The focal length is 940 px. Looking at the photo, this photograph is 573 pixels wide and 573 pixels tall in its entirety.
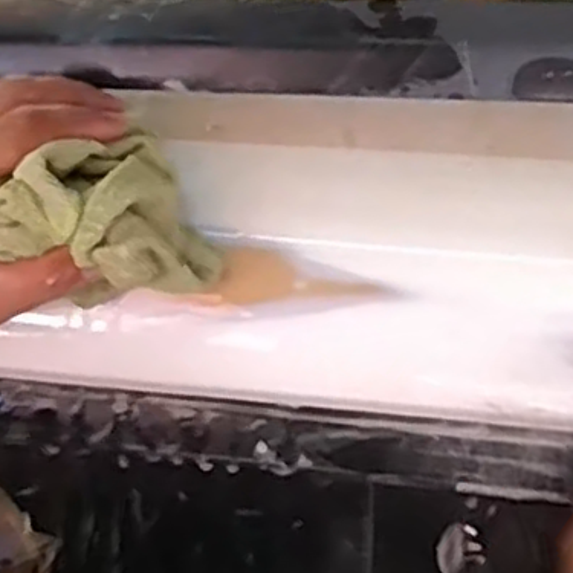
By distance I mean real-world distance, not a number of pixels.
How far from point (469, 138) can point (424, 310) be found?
90 millimetres

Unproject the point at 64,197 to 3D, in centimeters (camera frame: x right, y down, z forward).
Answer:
(-8.7, -3.5, 36.5)

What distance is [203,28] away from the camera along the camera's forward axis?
0.43 meters

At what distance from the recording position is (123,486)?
46.4 cm

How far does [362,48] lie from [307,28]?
2.9cm

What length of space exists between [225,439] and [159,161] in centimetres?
12.8

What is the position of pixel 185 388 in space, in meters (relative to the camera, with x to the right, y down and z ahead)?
(-0.045, 0.045, 0.432)

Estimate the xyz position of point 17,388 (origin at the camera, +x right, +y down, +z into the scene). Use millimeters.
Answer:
(-126, 47, 452)

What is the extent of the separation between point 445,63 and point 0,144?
0.19 meters

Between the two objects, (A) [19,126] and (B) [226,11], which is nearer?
(A) [19,126]

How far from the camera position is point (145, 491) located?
1.520 ft

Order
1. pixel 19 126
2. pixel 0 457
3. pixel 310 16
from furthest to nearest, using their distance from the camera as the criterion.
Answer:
pixel 0 457
pixel 310 16
pixel 19 126

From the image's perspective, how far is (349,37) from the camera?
41.0cm

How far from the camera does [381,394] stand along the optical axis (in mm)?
418

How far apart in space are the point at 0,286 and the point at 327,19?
18.5cm

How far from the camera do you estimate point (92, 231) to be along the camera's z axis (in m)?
0.36

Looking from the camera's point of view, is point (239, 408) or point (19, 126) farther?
point (239, 408)

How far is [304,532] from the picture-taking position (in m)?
0.46

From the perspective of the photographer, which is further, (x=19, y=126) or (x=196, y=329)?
(x=196, y=329)

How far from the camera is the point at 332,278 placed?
41.2 cm

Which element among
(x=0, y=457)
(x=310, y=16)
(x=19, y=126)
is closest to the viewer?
(x=19, y=126)

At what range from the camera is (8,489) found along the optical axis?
1.567 feet

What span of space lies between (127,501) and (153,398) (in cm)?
6.2
